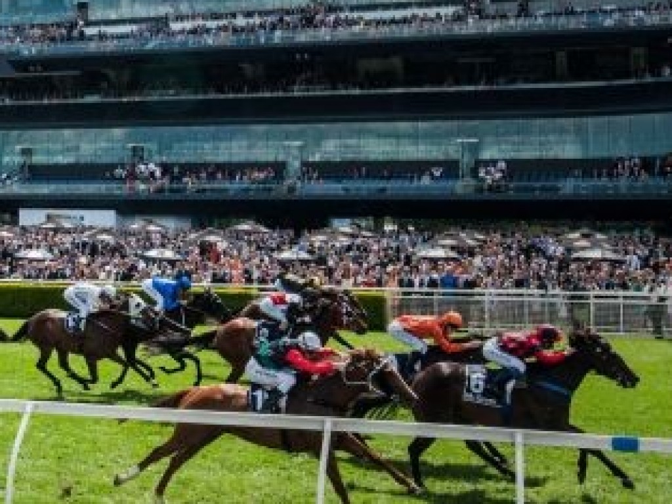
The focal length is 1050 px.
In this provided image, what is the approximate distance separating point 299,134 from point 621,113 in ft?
38.2

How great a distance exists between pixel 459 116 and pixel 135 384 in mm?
26293

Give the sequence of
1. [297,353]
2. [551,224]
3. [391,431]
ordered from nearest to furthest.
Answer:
[391,431]
[297,353]
[551,224]

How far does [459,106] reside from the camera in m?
37.3

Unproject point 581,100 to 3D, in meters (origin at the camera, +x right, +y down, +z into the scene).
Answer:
(8.22, -5.10, 35.28)

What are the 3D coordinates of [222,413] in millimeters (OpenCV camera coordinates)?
(-640, 905, 5906)

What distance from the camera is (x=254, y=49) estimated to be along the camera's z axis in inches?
1540

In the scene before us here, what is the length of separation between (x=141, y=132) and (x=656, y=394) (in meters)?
31.8

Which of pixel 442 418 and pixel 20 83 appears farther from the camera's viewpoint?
pixel 20 83

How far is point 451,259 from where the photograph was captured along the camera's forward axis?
82.4 ft

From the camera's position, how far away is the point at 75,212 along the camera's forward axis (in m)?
38.7

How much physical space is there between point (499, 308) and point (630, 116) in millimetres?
17936

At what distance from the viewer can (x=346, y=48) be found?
1500 inches

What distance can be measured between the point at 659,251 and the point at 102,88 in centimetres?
2636

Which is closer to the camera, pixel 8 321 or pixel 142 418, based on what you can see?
pixel 142 418

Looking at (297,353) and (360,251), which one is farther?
(360,251)

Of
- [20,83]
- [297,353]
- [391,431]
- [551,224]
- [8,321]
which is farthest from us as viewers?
[20,83]

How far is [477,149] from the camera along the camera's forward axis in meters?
36.6

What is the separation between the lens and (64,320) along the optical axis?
12.0 m

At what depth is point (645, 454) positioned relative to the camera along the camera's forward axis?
8992 millimetres

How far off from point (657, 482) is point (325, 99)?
3185 centimetres

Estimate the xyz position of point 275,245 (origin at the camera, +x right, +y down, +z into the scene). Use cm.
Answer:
(-167, -19, 2898)

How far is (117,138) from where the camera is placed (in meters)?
42.0
